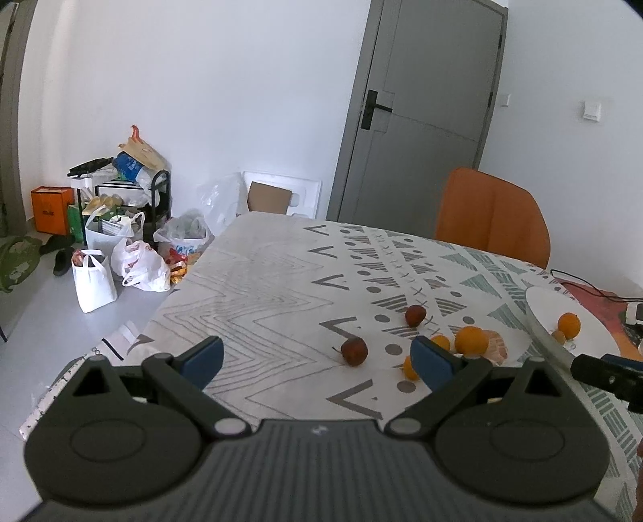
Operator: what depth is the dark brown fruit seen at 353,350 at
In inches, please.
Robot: 9.8 in
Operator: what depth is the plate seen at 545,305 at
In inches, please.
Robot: 15.1 in
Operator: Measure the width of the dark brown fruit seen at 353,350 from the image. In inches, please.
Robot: 0.9 in
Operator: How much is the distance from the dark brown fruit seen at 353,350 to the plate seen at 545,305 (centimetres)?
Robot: 36.6 cm
